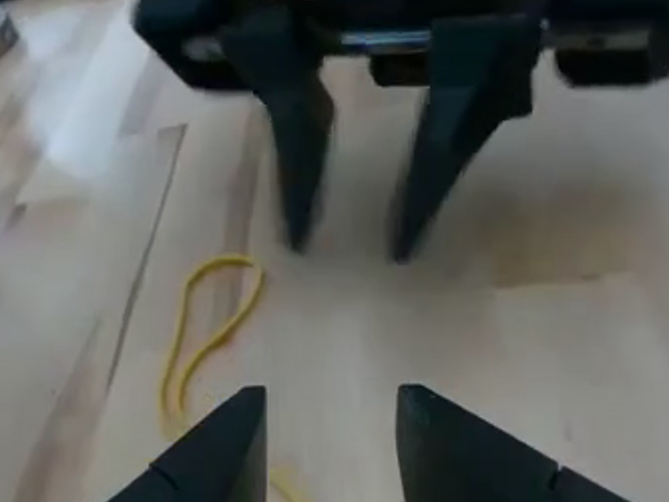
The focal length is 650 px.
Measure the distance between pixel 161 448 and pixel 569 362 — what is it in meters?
0.125

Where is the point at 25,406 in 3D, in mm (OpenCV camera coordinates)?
(-110, 55, 219)

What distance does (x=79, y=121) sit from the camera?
1.220 ft

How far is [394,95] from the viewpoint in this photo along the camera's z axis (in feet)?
1.045

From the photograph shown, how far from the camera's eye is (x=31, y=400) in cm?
22.1

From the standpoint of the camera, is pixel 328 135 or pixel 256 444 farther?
pixel 328 135

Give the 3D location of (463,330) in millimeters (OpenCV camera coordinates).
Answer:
(40, 25, 208)

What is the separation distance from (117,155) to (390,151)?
14.5 centimetres

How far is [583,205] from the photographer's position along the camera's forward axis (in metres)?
0.238

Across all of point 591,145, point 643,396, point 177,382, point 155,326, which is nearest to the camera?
point 643,396

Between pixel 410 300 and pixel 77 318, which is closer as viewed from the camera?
pixel 410 300

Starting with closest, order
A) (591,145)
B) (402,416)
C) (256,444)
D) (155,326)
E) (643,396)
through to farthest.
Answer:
1. (256,444)
2. (402,416)
3. (643,396)
4. (155,326)
5. (591,145)

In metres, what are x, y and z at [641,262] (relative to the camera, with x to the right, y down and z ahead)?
(0.096, 0.004, 0.214)

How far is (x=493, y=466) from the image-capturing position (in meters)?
0.076

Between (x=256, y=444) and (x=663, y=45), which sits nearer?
(x=256, y=444)

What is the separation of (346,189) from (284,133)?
0.049m

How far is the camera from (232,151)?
1.024 ft

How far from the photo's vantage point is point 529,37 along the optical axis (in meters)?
0.205

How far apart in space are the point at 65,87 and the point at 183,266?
22.2cm

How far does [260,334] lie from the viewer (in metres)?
0.223

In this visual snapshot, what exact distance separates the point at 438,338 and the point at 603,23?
0.108m

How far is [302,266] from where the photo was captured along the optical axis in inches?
9.60

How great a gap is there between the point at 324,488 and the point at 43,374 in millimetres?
119
